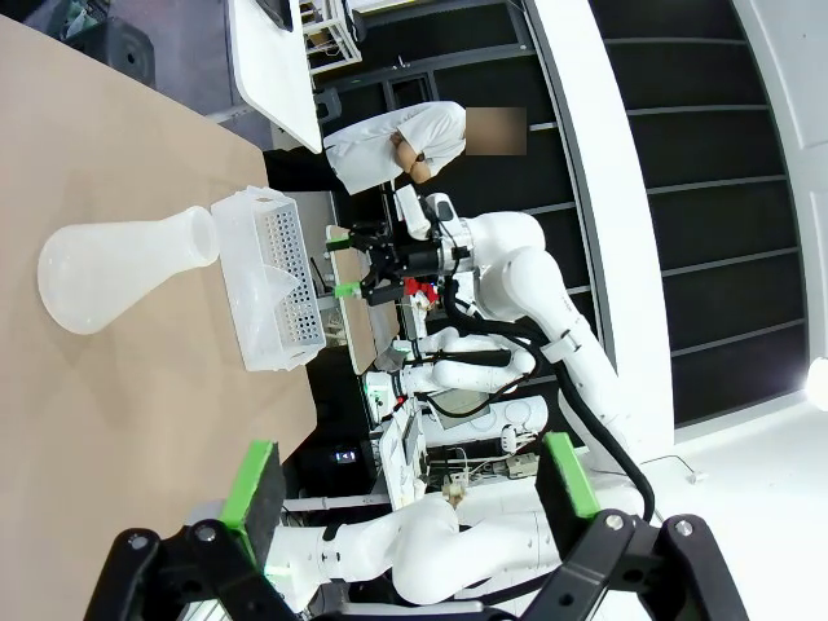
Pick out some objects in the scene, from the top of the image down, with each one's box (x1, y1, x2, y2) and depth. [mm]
- white table: [229, 0, 322, 153], 1020 mm
- white plastic basket: [211, 186, 325, 371], 836 mm
- white plastic vase: [38, 207, 219, 335], 370 mm

